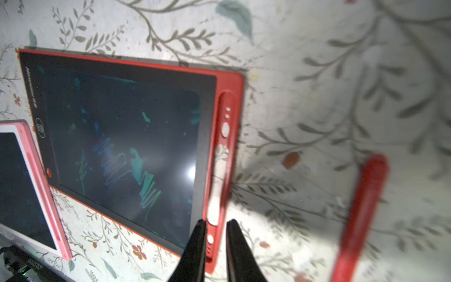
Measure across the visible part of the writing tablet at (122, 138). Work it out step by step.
Actual size ≈ 14.3 cm
Edges: (113, 220), (132, 61)
Size in pixels = sqrt((132 - 113)^2 + (220 - 61)^2) = 160 px
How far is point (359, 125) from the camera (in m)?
0.074
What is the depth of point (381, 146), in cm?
7.3
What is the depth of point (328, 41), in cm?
7.1
